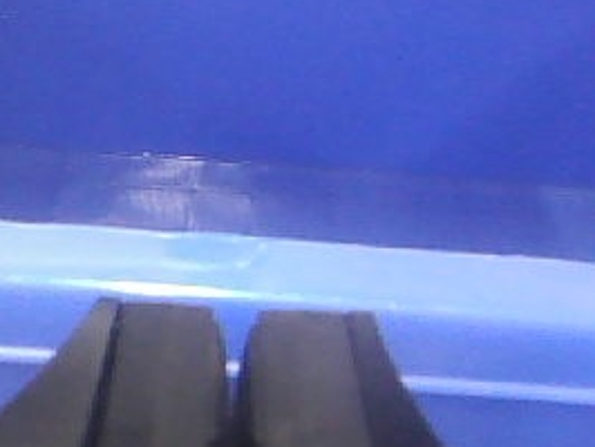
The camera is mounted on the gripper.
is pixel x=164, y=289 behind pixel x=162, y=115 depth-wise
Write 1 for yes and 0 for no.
0
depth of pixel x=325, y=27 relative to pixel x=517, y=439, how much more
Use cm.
Around 32.8 centimeters, I think.
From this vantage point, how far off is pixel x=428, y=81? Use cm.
Pixel x=428, y=81 sits about 50.2 centimeters away.
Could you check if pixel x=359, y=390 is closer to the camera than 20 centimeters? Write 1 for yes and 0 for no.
1
